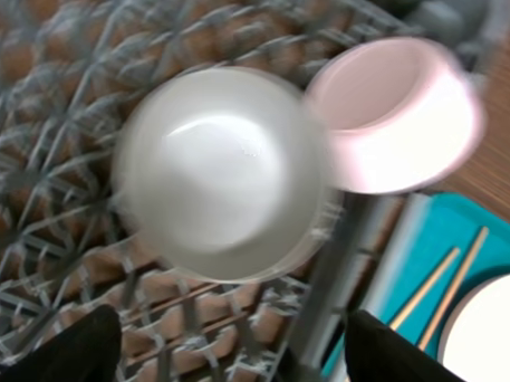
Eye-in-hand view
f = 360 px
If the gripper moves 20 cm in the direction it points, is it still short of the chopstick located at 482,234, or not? Yes
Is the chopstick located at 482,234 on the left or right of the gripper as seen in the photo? Right
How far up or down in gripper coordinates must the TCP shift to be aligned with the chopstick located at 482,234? Down by 13.1 cm
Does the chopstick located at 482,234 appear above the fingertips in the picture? Yes
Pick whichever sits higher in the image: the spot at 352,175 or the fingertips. The spot at 352,175
